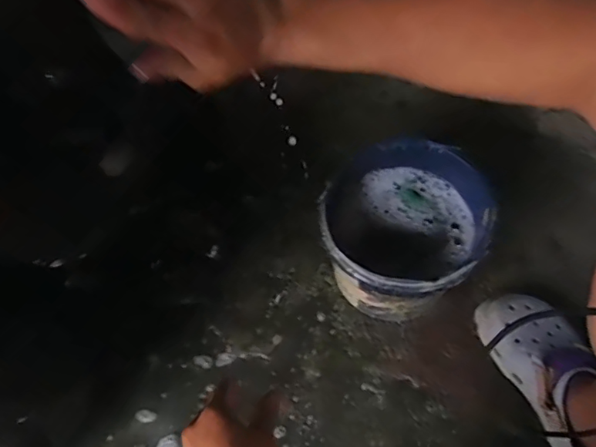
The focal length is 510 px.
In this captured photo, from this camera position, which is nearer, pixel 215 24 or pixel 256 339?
pixel 215 24

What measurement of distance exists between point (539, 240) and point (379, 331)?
327 millimetres

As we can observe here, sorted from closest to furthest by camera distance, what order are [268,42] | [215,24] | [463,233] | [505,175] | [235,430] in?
1. [215,24]
2. [268,42]
3. [235,430]
4. [463,233]
5. [505,175]

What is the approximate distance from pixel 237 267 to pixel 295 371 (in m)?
0.21

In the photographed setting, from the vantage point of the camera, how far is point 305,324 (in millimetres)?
873

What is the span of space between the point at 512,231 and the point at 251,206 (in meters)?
0.47

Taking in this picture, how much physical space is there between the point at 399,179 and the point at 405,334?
10.35 inches

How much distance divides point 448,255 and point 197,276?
1.427 ft

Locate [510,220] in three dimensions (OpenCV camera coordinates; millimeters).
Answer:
(381, -5, 937)

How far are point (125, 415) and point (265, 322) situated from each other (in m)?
0.27

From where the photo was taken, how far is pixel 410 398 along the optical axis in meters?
0.81

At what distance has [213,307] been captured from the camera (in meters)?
0.90

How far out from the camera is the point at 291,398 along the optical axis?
32.53 inches

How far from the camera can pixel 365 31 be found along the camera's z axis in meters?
0.40

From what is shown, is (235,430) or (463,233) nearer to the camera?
(235,430)

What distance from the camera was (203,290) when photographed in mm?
909

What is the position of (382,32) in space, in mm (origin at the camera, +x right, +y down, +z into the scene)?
(66, -149, 402)

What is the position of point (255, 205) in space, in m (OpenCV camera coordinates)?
(-0.080, -0.034, 0.958)

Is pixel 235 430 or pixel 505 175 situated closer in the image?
pixel 235 430

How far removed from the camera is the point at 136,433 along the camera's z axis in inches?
32.03

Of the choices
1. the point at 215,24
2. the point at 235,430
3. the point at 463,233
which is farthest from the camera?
the point at 463,233

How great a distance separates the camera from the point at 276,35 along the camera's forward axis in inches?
15.59

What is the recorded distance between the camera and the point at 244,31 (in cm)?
37.1
